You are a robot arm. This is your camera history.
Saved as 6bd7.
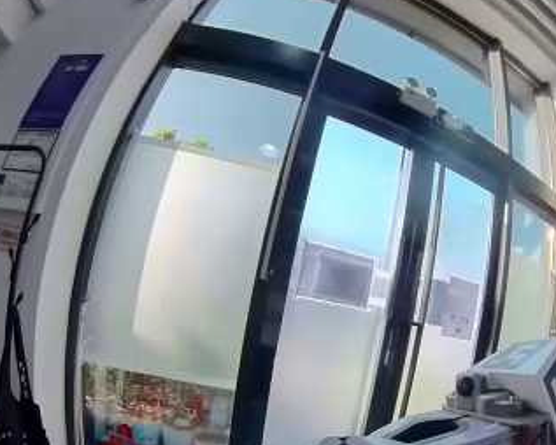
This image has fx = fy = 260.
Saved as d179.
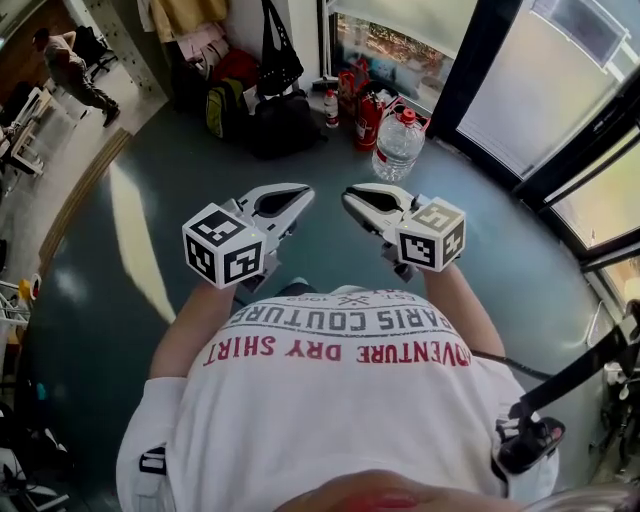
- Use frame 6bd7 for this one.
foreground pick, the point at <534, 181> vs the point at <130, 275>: the point at <130, 275>
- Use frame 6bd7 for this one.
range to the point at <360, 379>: 1.30 meters
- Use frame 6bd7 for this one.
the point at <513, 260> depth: 1.62 meters
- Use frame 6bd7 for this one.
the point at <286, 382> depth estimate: 1.27 meters
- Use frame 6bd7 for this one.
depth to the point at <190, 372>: 1.30 meters
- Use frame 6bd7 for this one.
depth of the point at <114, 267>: 1.41 meters
